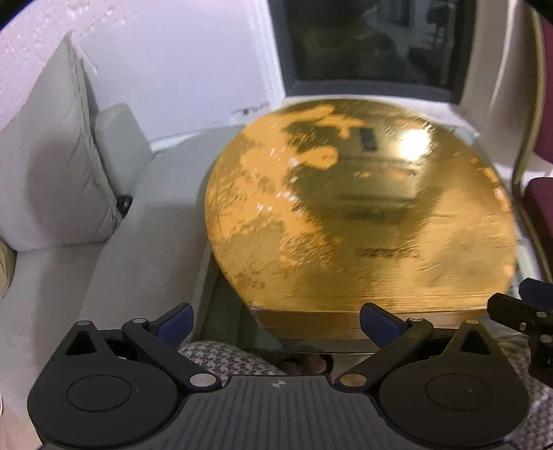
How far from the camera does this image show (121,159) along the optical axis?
1.611 feet

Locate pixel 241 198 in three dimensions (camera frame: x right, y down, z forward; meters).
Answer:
(-0.038, -0.043, 0.246)

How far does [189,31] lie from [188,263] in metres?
0.43

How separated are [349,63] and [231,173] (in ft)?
1.54

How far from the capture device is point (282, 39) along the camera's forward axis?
17.21 inches

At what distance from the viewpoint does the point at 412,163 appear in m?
0.25

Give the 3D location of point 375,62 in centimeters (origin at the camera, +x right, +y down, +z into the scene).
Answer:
(22.5, -42.8, 47.4)

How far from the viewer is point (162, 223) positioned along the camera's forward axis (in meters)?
0.37

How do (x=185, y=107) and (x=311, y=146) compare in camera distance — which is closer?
(x=311, y=146)

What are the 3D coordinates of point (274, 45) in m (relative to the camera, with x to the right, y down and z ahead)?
(-0.013, -0.435, 0.449)

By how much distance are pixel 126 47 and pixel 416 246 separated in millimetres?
627

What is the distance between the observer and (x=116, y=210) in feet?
1.48

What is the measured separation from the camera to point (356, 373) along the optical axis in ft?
0.20

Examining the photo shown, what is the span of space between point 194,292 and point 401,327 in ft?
0.91

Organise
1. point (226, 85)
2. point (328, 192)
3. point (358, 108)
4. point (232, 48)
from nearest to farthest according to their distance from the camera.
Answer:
point (328, 192) < point (358, 108) < point (232, 48) < point (226, 85)

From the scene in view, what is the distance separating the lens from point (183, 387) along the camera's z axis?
0.06 meters

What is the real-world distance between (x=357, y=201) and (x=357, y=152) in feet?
0.24

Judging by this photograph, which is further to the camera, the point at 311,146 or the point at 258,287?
the point at 311,146

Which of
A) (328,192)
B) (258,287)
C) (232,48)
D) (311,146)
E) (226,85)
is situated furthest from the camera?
(226,85)

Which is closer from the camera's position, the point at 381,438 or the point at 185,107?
the point at 381,438

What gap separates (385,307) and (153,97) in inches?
23.87

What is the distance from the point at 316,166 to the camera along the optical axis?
259mm

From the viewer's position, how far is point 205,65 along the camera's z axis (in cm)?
41.0
